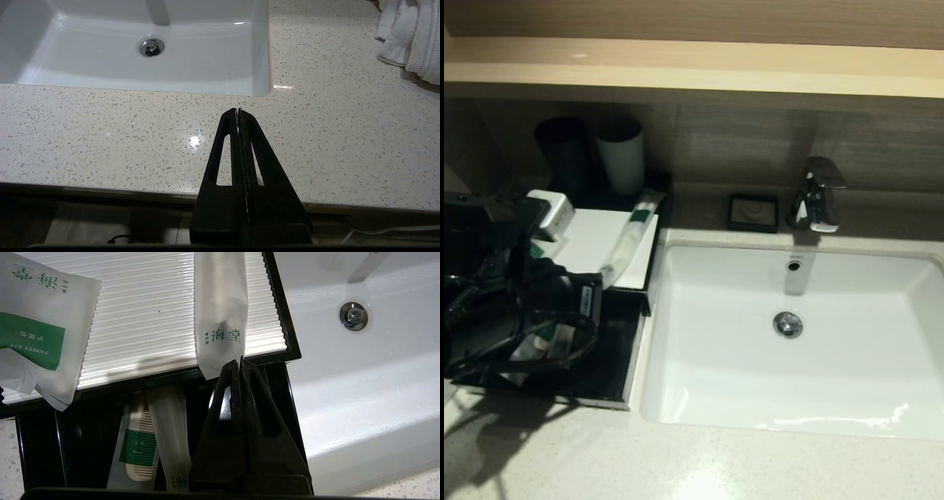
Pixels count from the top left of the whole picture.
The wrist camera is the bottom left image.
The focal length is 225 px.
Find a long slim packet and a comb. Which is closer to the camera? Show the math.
Long slim packet: at (220, 310), depth ≈ 14.7 cm
Comb: at (139, 448), depth ≈ 18.9 cm
Compare the depths: 14.7 < 18.9
Answer: long slim packet
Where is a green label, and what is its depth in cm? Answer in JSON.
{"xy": [35, 338], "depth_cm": 12.1}
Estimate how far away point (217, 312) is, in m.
0.147
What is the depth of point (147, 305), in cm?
16.1
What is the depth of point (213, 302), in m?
0.149
